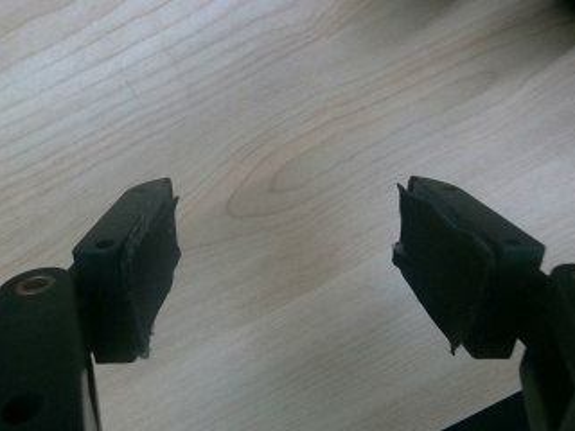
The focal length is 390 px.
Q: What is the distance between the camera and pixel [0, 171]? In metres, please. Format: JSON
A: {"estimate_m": 0.162}
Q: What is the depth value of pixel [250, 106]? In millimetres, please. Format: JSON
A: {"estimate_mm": 165}
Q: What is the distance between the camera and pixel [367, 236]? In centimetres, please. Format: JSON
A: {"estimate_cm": 16.9}
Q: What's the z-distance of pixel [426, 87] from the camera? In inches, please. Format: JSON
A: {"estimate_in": 6.6}
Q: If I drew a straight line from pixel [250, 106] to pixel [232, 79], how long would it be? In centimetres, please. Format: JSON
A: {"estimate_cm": 1.4}
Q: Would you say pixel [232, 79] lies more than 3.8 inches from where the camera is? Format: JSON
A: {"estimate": true}
